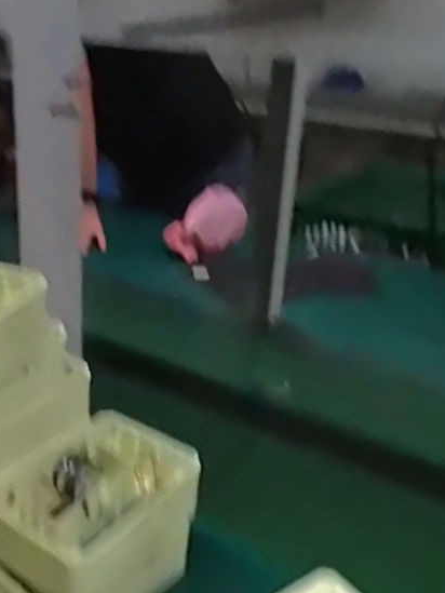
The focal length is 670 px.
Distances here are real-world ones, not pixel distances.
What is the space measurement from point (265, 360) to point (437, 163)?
856mm

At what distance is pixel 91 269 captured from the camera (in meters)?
1.255

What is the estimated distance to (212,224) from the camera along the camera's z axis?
131.5 cm

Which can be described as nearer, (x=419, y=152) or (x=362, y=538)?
(x=362, y=538)

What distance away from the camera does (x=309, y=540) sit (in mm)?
693

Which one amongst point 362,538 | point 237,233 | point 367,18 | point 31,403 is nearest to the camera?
point 367,18

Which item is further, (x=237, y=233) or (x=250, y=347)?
(x=237, y=233)

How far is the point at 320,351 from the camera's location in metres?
1.058

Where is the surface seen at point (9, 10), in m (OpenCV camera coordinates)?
(-0.165, -0.221, 0.512)

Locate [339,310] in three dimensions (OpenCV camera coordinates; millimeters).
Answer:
(185, 22, 1078)

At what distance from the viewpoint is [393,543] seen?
26.61 inches

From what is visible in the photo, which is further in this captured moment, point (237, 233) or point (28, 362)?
point (237, 233)

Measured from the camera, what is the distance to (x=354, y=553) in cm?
67.8

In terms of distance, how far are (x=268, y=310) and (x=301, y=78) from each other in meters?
0.325

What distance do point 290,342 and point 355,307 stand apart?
0.143 m

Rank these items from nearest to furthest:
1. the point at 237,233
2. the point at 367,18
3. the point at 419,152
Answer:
the point at 367,18, the point at 237,233, the point at 419,152

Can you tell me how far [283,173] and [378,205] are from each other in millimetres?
803

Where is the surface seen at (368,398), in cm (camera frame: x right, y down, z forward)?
(22.3, 15.6, 104.5)

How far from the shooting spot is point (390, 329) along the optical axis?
1.060m

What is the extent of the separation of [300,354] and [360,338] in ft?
0.336

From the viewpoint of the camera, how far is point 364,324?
106.9 cm

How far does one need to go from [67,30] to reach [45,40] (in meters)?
0.020

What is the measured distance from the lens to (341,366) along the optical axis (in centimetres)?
105.2
